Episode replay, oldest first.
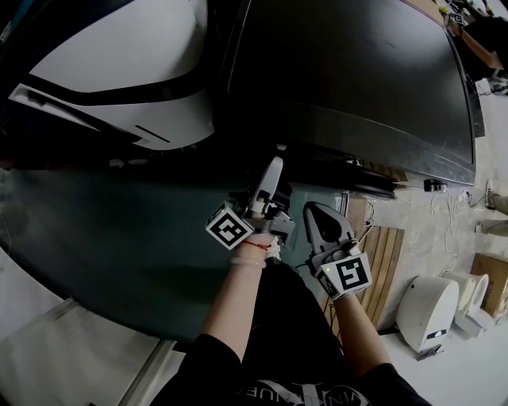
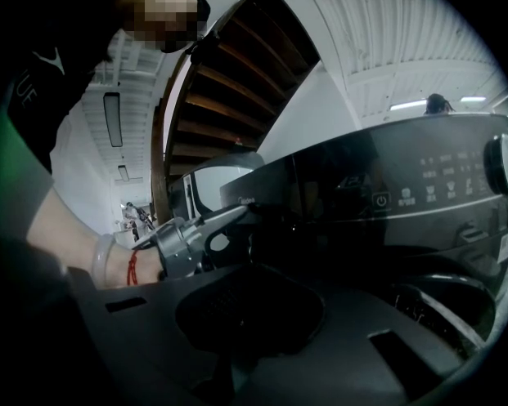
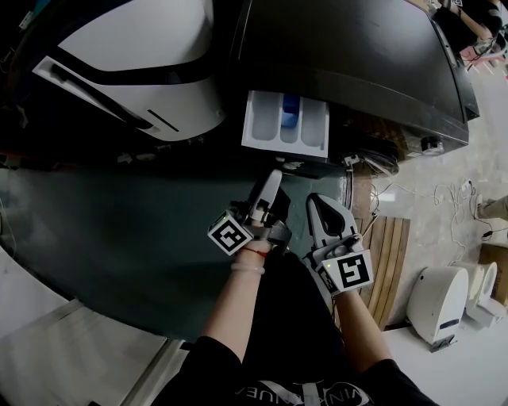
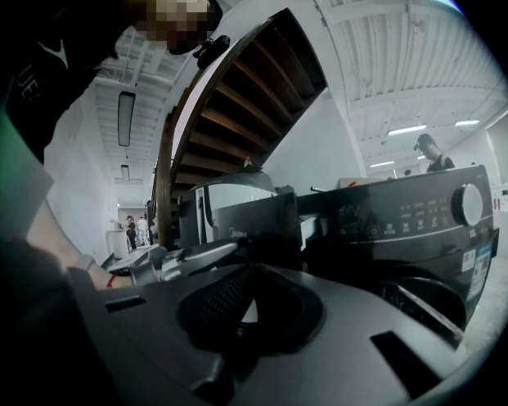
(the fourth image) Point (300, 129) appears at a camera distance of 1647 millimeters.
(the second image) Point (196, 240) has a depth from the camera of 148 millimeters.
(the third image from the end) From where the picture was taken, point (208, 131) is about 1247 millimeters away.
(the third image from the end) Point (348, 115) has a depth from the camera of 1106 millimeters.
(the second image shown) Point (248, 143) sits 1741 millimeters from the camera.
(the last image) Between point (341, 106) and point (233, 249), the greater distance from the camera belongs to point (341, 106).
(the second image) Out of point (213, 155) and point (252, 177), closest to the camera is point (252, 177).
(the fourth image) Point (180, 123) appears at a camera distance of 1212 millimeters.
